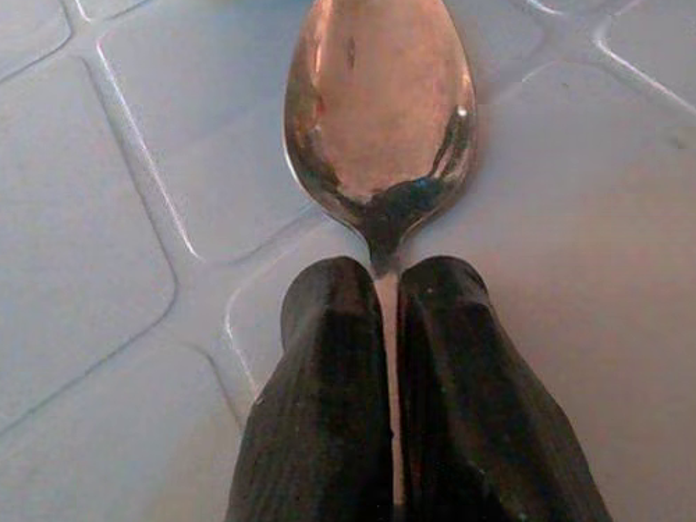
I'd like the distance from the camera to the glossy metal spoon at <379, 93>. Roughly is fine.
Answer:
Maybe 12 centimeters.
Is the distance from the camera to pixel <54, 352> smaller than the distance from the camera to pixel <60, 91>? True or false?
Answer:
true
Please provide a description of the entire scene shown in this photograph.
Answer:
A shiny metal spoon lies on a pale surface marked with a pattern of raised or recessed rounded shapes. Two dark gripper fingers extend from the bottom of the view, one on either side of the spoon's narrow handle. The spoon's bowl points toward the top of the image and shows brownish reflections.
What is the distance between pixel <54, 352> and the glossy metal spoon at <379, 93>, measured point to point? Roughly is fine.
Answer:
About 8 centimeters apart.
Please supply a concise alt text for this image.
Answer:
Dark gripper fingers around a metal spoon's handle
Is pixel <472, 389> nearer to the point the photo was taken from than pixel <295, 199>? True or false?
Answer:
true
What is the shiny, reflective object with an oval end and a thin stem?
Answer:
The object is a metal spoon.
